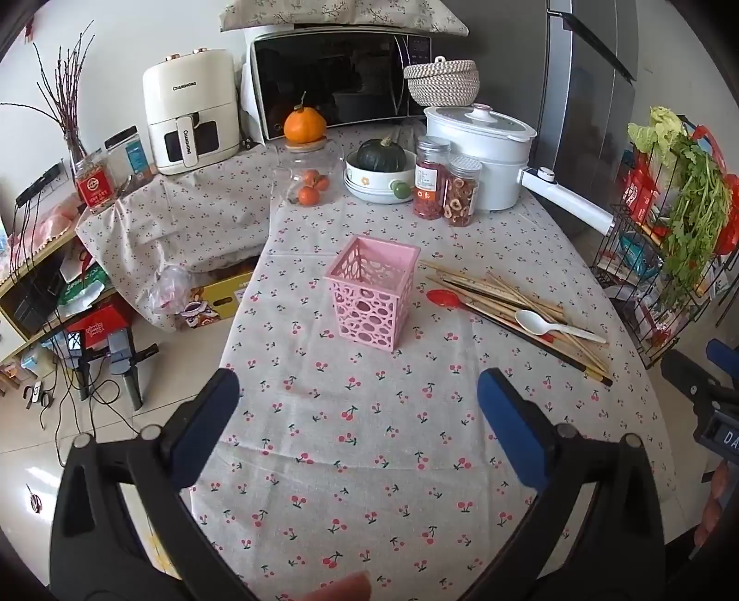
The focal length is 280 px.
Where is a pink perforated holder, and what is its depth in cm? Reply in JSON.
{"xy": [375, 309], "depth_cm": 27.7}
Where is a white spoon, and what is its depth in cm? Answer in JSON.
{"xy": [532, 322], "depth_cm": 31.8}
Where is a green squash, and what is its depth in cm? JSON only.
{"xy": [383, 155], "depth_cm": 49.9}
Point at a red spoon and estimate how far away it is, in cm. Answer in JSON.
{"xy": [442, 297], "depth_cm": 37.3}
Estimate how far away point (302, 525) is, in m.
0.185
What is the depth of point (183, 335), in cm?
71.8
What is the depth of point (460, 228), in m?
0.485
